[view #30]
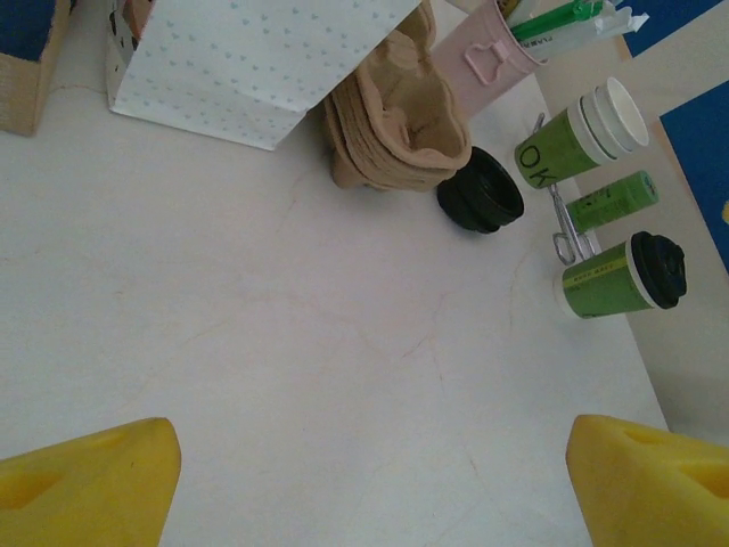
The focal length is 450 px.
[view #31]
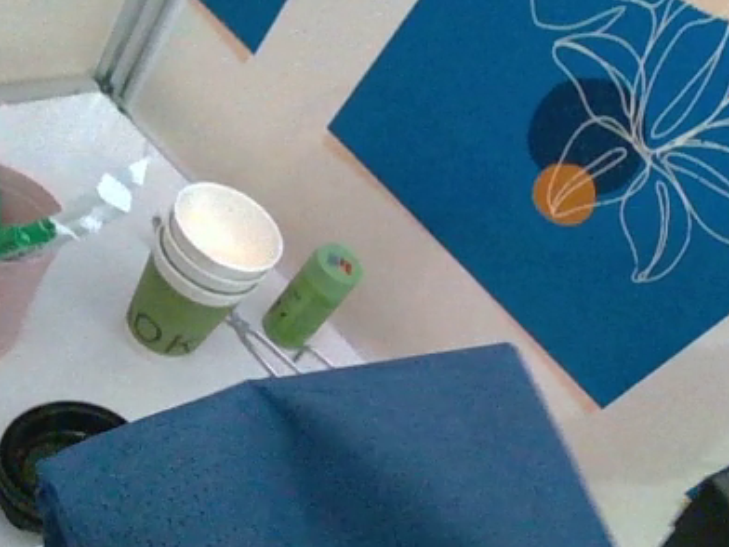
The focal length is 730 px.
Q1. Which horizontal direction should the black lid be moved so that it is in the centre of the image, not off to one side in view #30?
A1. left

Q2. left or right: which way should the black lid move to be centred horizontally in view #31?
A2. right

